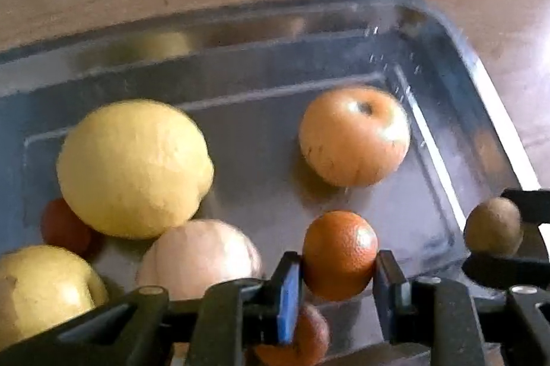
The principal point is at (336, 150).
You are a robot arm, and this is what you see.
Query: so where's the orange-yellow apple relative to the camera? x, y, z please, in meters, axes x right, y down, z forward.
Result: [0.007, -0.008, 0.179]
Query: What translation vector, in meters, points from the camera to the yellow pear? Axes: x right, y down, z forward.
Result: [-0.102, 0.046, 0.114]
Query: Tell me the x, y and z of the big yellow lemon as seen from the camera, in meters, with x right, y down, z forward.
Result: [-0.072, 0.004, 0.144]
